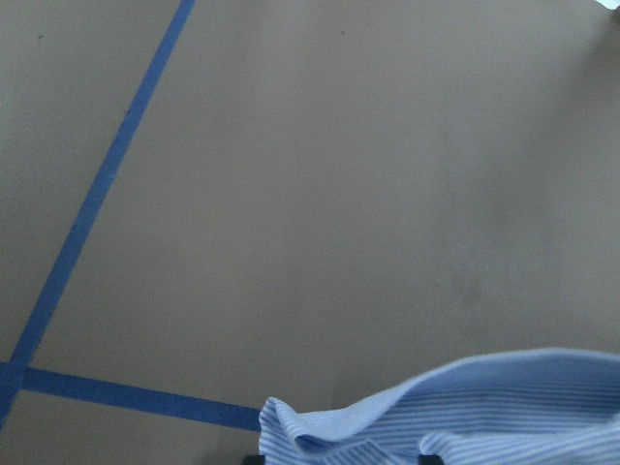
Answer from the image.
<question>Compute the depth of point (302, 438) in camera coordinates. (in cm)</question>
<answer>Roughly 18.3 cm.</answer>
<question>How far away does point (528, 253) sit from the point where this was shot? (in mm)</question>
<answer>Depth: 276 mm.</answer>
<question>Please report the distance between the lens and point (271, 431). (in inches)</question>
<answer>It's 7.5 in away.</answer>
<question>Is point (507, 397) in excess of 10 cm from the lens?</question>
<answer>Yes.</answer>
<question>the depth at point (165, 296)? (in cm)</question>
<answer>Its depth is about 23.2 cm.</answer>
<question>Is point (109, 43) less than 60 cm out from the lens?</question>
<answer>Yes.</answer>
